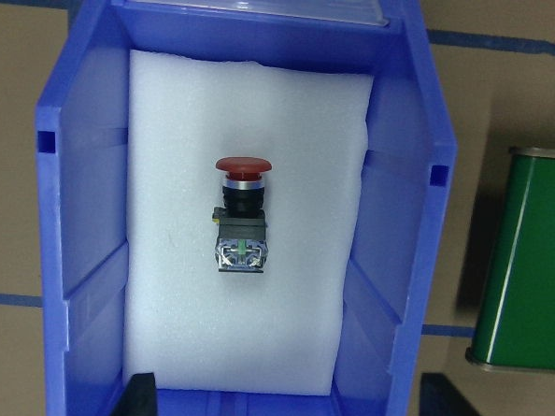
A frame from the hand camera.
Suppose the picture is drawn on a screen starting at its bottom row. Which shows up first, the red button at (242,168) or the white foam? the white foam
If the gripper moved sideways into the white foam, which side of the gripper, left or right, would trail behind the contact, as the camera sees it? right
